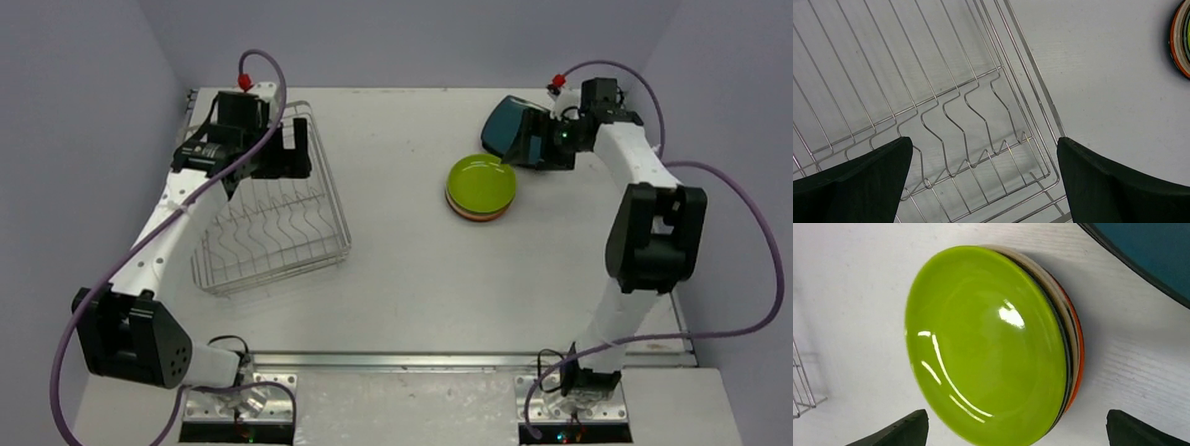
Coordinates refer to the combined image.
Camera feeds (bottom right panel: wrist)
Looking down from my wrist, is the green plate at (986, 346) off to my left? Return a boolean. True
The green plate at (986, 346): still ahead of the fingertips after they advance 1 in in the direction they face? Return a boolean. True
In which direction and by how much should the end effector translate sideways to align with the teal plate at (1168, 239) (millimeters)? Laterally, the teal plate at (1168, 239) lies away from the gripper tips by 83 mm to the right.
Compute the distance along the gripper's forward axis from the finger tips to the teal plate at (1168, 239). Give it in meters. Projected onto the approach axis, the distance from the fingertips to the teal plate at (1168, 239) comes to 0.077 m.
